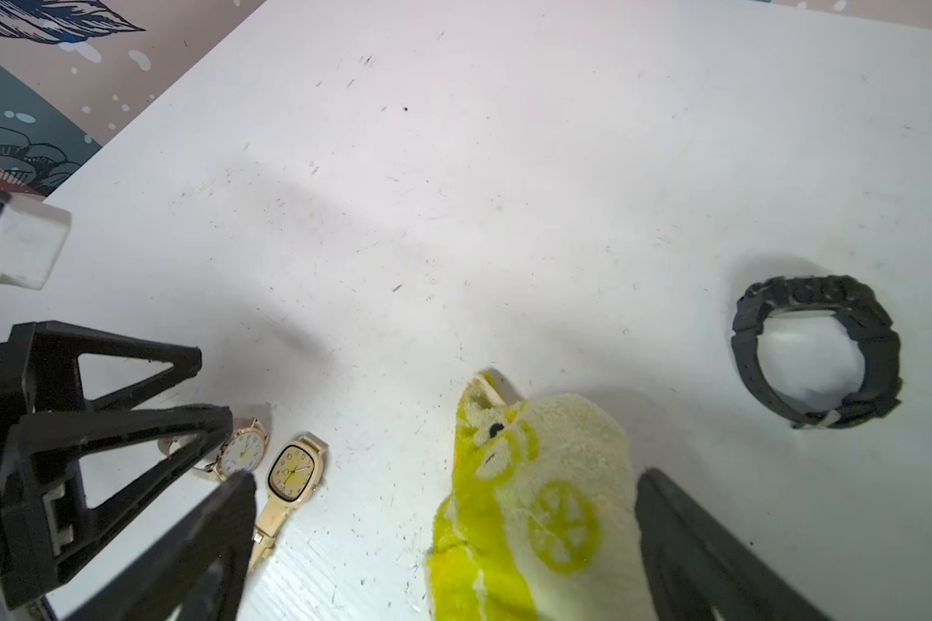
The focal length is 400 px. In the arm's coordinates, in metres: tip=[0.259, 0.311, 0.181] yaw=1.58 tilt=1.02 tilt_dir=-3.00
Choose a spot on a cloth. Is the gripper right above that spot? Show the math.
Cloth: pixel (544, 502)
Where the gripper would land: (491, 504)
Error right in the image ≈ 0.024 m
Error up in the image ≈ 0.001 m
Image right, in the arm's axes = (cos(yaw), sin(yaw)) = (cos(1.58), sin(1.58)) = (-0.009, 1.000)
Image up, in the arm's axes = (-sin(yaw), cos(yaw)) = (-1.000, -0.009)
Move = error right * image right + error up * image up = 0.024 * (-0.009, 1.000) + 0.001 * (-1.000, -0.009) = (-0.001, 0.024) m
Target = tip + move = (0.259, 0.311) + (-0.001, 0.024) = (0.258, 0.335) m
Length of the move = sqrt((-0.001)^2 + 0.024^2) = 0.024 m
Lined up (within 0.02 m)? 0.024 >= 0.02, so no
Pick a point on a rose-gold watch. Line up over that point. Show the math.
Rose-gold watch: pixel (246, 447)
Where the gripper would land: (491, 504)
Error right in the image ≈ -0.167 m
Error up in the image ≈ 0.032 m
Image right, in the arm's axes = (cos(yaw), sin(yaw)) = (cos(1.58), sin(1.58)) = (-0.009, 1.000)
Image up, in the arm's axes = (-sin(yaw), cos(yaw)) = (-1.000, -0.009)
Move = error right * image right + error up * image up = -0.167 * (-0.009, 1.000) + 0.032 * (-1.000, -0.009) = (-0.030, -0.167) m
Target = tip + move = (0.259, 0.311) + (-0.030, -0.167) = (0.229, 0.144) m
Length of the move = sqrt((-0.030)^2 + (-0.167)^2) = 0.170 m
Lined up to begin with (within 0.02 m)? 0.170 >= 0.02, so no
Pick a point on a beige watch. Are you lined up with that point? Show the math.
Beige watch: pixel (295, 475)
Where the gripper would land: (491, 504)
Error right in the image ≈ -0.132 m
Error up in the image ≈ 0.016 m
Image right, in the arm's axes = (cos(yaw), sin(yaw)) = (cos(1.58), sin(1.58)) = (-0.009, 1.000)
Image up, in the arm's axes = (-sin(yaw), cos(yaw)) = (-1.000, -0.009)
Move = error right * image right + error up * image up = -0.132 * (-0.009, 1.000) + 0.016 * (-1.000, -0.009) = (-0.015, -0.132) m
Target = tip + move = (0.259, 0.311) + (-0.015, -0.132) = (0.244, 0.179) m
Length of the move = sqrt((-0.015)^2 + (-0.132)^2) = 0.133 m
Lined up (within 0.02 m)? 0.133 >= 0.02, so no
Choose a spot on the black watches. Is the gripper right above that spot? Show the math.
Black watches: pixel (812, 291)
Where the gripper would land: (491, 504)
Error right in the image ≈ 0.178 m
Error up in the image ≈ 0.096 m
Image right, in the arm's axes = (cos(yaw), sin(yaw)) = (cos(1.58), sin(1.58)) = (-0.009, 1.000)
Image up, in the arm's axes = (-sin(yaw), cos(yaw)) = (-1.000, -0.009)
Move = error right * image right + error up * image up = 0.178 * (-0.009, 1.000) + 0.096 * (-1.000, -0.009) = (-0.098, 0.177) m
Target = tip + move = (0.259, 0.311) + (-0.098, 0.177) = (0.161, 0.488) m
Length of the move = sqrt((-0.098)^2 + 0.177^2) = 0.202 m
Lined up (within 0.02 m)? 0.202 >= 0.02, so no
